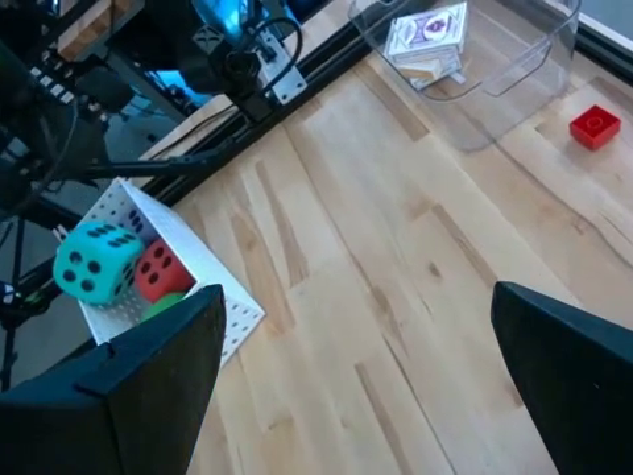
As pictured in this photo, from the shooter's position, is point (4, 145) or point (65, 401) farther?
point (4, 145)

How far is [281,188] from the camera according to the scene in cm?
63.2

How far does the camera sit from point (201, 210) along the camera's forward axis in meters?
0.704

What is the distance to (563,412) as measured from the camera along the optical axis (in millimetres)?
79

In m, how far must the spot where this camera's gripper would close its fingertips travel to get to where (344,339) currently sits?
0.382

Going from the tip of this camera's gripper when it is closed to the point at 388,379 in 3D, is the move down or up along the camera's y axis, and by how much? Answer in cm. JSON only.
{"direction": "down", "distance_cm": 12.6}

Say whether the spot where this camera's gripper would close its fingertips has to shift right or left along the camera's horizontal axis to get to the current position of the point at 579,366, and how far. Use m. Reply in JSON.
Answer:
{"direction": "right", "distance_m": 0.034}

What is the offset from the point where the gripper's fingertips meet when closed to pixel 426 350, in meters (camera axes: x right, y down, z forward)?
(0.098, 0.095, 0.320)

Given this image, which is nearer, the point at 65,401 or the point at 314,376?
the point at 65,401

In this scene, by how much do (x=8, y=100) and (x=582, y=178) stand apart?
1.829 ft

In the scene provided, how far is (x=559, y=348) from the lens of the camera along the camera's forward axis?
79 millimetres

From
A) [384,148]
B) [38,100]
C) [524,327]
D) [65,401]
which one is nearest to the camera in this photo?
[65,401]

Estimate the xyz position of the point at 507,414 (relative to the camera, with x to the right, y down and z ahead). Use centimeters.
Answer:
(16.7, 15.6, 37.0)

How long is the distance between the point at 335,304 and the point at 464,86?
1.053 feet

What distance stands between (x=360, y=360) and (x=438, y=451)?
0.116 metres

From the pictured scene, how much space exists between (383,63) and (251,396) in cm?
49.9

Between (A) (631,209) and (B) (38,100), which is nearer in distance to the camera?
(A) (631,209)

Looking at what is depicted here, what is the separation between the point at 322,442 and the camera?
1.449ft

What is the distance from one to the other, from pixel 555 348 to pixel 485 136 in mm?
464

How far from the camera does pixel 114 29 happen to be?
1.445 meters

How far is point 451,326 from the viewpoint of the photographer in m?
0.426

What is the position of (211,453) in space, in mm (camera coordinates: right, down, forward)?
(-122, 251, 500)

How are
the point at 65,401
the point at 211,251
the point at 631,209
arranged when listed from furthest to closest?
the point at 211,251 → the point at 631,209 → the point at 65,401

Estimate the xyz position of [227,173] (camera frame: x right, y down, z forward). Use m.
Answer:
(-0.146, -0.106, 0.711)

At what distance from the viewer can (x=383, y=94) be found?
2.004 ft

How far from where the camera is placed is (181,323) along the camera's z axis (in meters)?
0.082

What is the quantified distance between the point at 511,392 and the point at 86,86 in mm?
529
